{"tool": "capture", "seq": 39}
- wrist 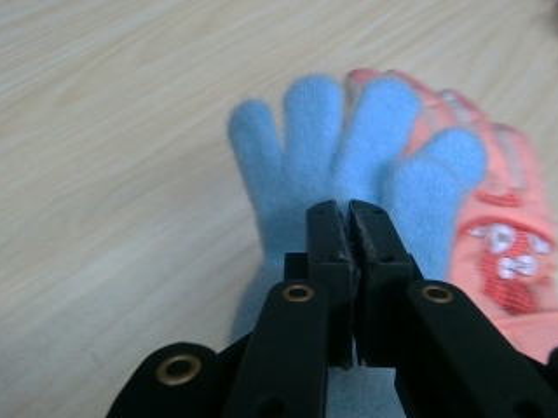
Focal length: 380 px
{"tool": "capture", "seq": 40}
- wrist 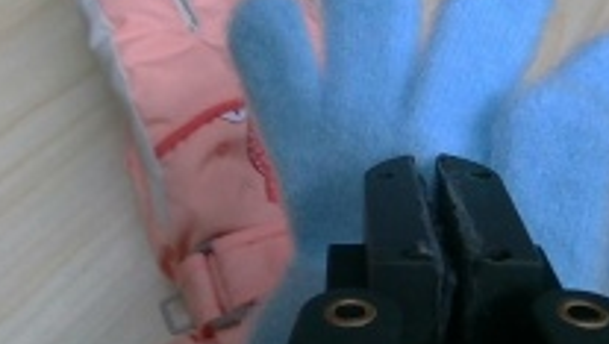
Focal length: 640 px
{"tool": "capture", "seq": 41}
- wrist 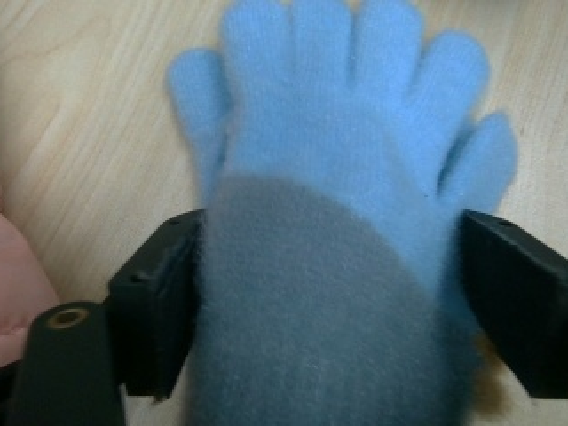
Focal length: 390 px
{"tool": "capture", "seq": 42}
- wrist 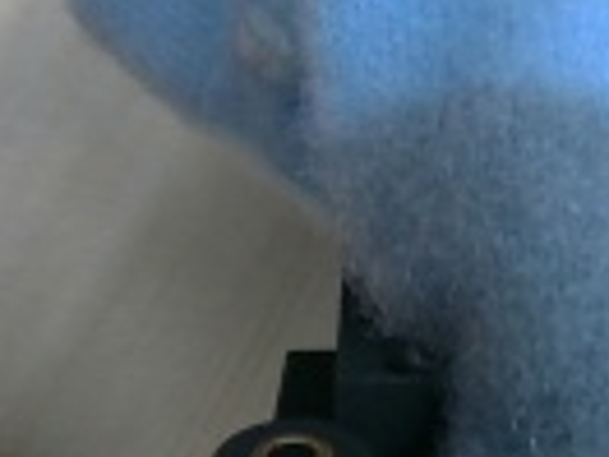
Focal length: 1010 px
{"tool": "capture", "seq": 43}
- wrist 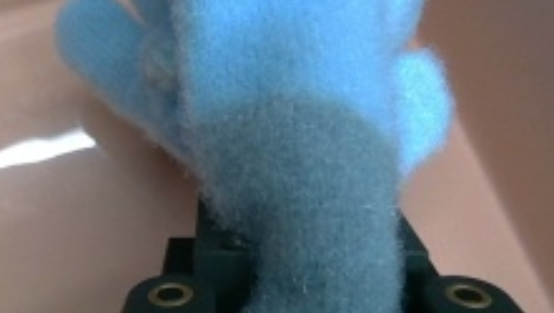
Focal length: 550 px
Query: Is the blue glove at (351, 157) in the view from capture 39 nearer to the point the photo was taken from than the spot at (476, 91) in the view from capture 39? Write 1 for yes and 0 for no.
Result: 1
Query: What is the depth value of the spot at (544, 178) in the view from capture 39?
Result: 22.0 centimetres
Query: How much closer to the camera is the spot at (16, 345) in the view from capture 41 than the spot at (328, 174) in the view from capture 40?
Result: 6.3 centimetres
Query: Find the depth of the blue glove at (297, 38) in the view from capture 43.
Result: 9.1 centimetres
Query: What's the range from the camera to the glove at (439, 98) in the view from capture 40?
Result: 14.1 centimetres
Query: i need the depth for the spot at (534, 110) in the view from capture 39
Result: 23.7 centimetres
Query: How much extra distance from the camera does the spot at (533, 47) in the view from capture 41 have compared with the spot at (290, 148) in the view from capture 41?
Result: 3.5 centimetres
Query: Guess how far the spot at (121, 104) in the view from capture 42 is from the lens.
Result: 16.7 centimetres
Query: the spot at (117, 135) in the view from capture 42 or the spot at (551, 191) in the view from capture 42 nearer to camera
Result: the spot at (551, 191) in the view from capture 42
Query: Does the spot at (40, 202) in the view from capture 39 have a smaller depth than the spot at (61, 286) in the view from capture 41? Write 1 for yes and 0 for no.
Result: 0
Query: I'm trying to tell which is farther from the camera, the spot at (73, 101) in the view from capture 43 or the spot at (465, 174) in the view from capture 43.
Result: the spot at (465, 174) in the view from capture 43
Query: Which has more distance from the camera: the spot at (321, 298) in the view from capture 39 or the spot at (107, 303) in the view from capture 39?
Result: the spot at (107, 303) in the view from capture 39
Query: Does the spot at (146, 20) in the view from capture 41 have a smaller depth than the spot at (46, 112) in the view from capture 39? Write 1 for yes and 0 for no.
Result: 1
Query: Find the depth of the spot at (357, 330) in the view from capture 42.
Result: 8.9 centimetres
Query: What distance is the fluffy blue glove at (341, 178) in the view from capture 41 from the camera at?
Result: 8.1 centimetres
